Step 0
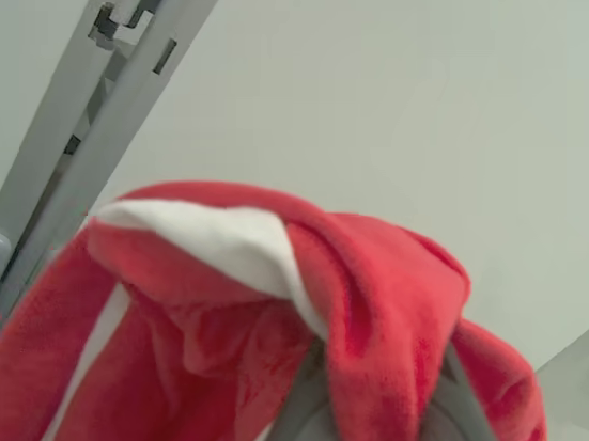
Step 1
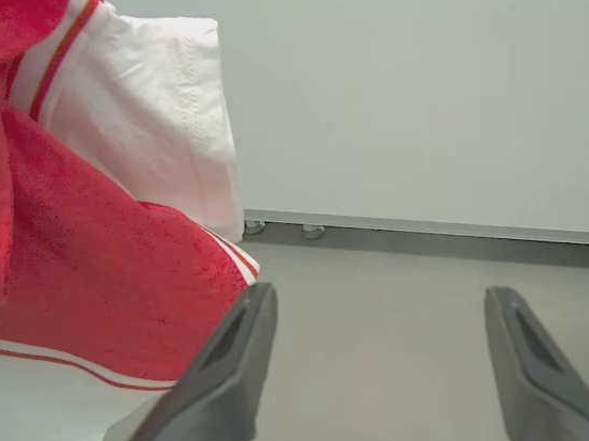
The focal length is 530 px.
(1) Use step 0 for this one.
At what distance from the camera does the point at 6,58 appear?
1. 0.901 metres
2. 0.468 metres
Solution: 2. 0.468 metres
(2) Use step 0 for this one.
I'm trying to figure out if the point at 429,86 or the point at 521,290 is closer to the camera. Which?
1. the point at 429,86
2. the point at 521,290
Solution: 1. the point at 429,86
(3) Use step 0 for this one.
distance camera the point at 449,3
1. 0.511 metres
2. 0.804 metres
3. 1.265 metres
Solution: 1. 0.511 metres
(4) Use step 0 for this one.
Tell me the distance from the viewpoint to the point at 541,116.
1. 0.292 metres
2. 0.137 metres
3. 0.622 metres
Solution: 3. 0.622 metres
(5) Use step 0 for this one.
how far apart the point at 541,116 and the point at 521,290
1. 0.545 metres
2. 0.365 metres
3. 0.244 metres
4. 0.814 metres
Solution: 2. 0.365 metres
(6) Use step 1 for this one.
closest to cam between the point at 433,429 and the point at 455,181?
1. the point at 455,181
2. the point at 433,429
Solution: 2. the point at 433,429
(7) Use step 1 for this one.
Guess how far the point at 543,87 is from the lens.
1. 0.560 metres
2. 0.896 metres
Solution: 1. 0.560 metres
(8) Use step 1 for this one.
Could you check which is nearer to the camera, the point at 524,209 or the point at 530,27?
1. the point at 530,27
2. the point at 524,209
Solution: 1. the point at 530,27
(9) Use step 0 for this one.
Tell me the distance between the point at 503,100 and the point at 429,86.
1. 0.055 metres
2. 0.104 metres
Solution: 2. 0.104 metres
